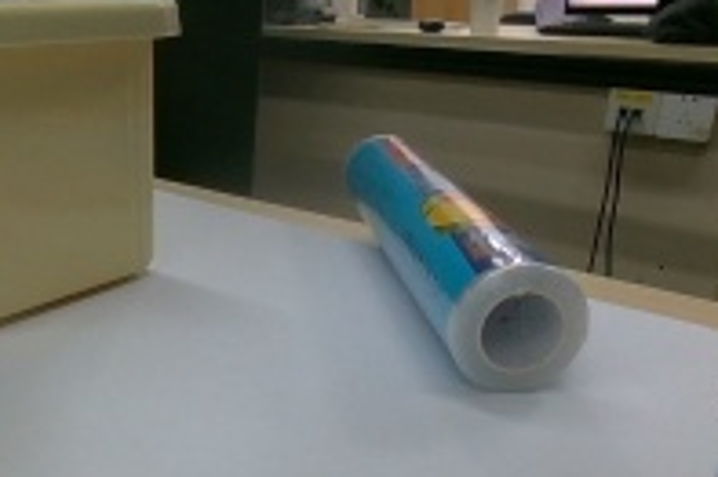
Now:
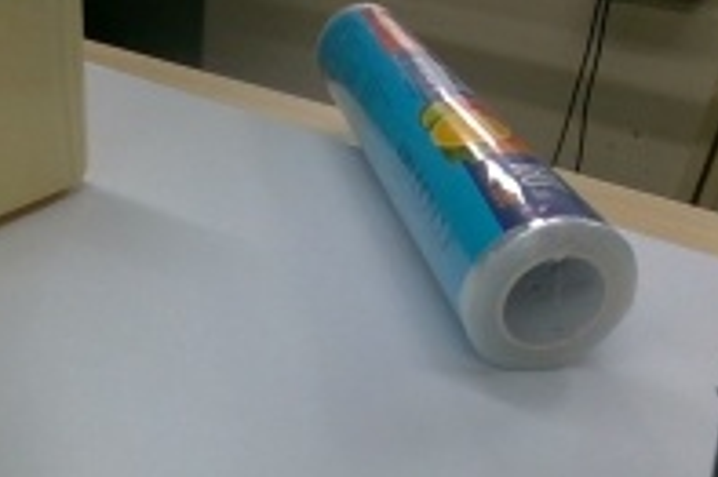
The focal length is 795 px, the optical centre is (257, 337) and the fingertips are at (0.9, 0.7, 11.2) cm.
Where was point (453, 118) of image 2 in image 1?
[446, 205]
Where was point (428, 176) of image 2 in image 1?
[423, 248]
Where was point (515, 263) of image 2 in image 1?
[487, 298]
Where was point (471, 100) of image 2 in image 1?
[465, 194]
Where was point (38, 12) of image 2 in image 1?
[122, 133]
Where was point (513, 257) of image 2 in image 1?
[484, 293]
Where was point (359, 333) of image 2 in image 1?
[369, 367]
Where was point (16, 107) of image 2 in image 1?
[101, 204]
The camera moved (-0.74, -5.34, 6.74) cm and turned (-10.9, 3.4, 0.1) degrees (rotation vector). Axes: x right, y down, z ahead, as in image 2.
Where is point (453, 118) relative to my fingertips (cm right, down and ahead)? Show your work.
Match in image 1: (446, 205)
Lens distortion: small
Corrected for the turn = (446, 205) rotated by (10.9, -3.4, -0.1) degrees = (405, 45)
Shift in y = 45 − 118 = -73 px
Pixels from centre = 45 − 337 = -292 px
Depth = (focal length × move down − pixels from centre × move ahead) ÷ shift = (795 × (-5.34) − (-292) × 6.74) ÷ (-73) = (-4245.3 − (-1968.08)) ÷ (-73) = -2277.22 ÷ (-73) = 31.2 cm
Right of the camera = (x − centre x) × depth ÷ focal length = (453 − 257) × 31.2 ÷ 795 = 7.7 cm
Down from the camera = (y − centre y) × depth ÷ focal length = (118 − 337) × 31.2 ÷ 795 = -8.6 cm
From the fingertips = (right, down, depth) − fingertips = (7.7, -8.6, 31.2) − (0.9, 0.7, 11.2) = (6.8, -9.3, 20.0) cm
Between the fingers? no
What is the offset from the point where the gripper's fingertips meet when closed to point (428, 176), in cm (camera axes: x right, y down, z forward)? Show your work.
Match in image 1: (423, 248)
Lens distortion: small
Corrected for the turn = (423, 248) rotated by (10.9, -3.4, -0.1) degrees = (380, 91)
Shift in y = 91 − 176 = -85 px
Pixels from centre = 91 − 337 = -246 px
Depth = (focal length × move down − pixels from centre × move ahead) ÷ shift = (795 × (-5.34) − (-246) × 6.74) ÷ (-85) = (-4245.3 − (-1658.04)) ÷ (-85) = -2587.26 ÷ (-85) = 30.4 cm
Right of the camera = (x − centre x) × depth ÷ focal length = (428 − 257) × 30.4 ÷ 795 = 6.5 cm
Down from the camera = (y − centre y) × depth ÷ focal length = (176 − 337) × 30.4 ÷ 795 = -6.2 cm
From the fingertips = (right, down, depth) − fingertips = (6.5, -6.2, 30.4) − (0.9, 0.7, 11.2) = (5.6, -6.9, 19.2) cm
Between the fingers? no
